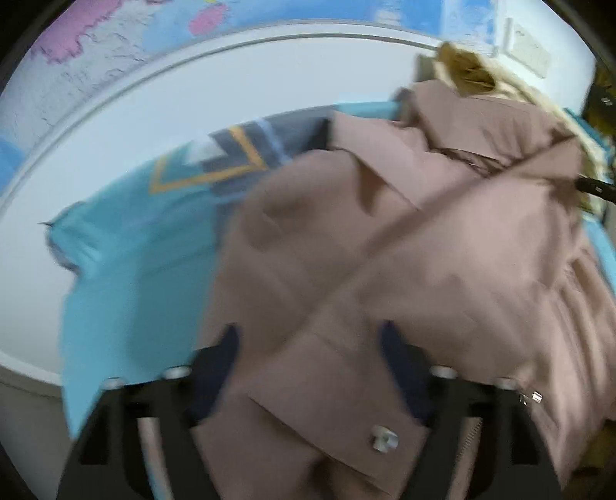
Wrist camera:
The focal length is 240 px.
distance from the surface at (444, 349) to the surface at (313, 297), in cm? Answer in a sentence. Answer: Taking depth into account, the surface at (444, 349) and the surface at (313, 297) are 8.2 centimetres apart.
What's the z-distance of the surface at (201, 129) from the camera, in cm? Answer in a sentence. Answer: The surface at (201, 129) sits 20.4 centimetres from the camera.
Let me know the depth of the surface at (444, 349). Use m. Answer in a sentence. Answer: From the viewpoint of this photo, the surface at (444, 349) is 0.113 metres away.
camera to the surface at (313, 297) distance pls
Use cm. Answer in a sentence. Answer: The surface at (313, 297) sits 13.4 centimetres from the camera.
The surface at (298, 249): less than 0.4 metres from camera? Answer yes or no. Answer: yes
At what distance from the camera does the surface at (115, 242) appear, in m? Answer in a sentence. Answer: Relative to the camera, the surface at (115, 242) sits at a depth of 0.229 metres.
